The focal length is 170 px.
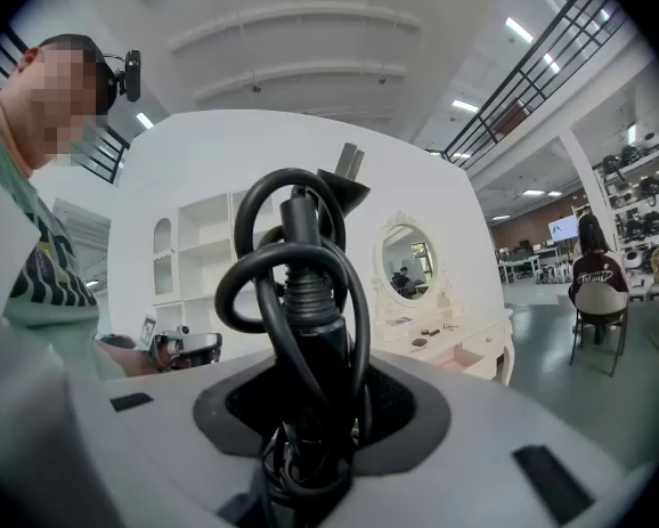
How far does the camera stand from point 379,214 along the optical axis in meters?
1.266

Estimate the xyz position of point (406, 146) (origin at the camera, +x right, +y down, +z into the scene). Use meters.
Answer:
(0.765, -1.150, 1.439)

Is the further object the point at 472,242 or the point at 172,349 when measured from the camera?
the point at 472,242

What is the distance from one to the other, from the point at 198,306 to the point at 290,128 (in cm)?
165.9

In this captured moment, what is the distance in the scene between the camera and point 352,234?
1234 mm

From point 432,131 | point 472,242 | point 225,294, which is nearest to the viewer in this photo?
point 225,294

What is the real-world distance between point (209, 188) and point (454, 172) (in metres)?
2.270

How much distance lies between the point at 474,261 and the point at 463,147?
3.812 metres

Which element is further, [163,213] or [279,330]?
[163,213]

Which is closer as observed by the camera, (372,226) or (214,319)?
(214,319)

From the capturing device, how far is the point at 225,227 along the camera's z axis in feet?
3.750

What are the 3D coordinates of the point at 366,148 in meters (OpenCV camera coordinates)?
(0.340, -1.028, 1.369)

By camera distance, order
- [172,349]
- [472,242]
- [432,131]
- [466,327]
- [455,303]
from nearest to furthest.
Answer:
1. [172,349]
2. [466,327]
3. [455,303]
4. [472,242]
5. [432,131]

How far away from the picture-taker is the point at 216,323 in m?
0.945

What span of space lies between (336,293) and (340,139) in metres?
1.704

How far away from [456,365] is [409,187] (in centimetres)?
133.0

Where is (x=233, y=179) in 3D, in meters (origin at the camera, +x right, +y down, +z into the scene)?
(-0.734, -0.655, 1.138)

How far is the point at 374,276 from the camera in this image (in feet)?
3.965

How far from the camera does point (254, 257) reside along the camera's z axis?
7.5 cm

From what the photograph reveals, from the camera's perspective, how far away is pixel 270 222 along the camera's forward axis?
3.418 ft

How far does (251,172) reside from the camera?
1.176 m

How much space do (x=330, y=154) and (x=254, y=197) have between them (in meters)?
1.518

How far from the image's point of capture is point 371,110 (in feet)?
12.461
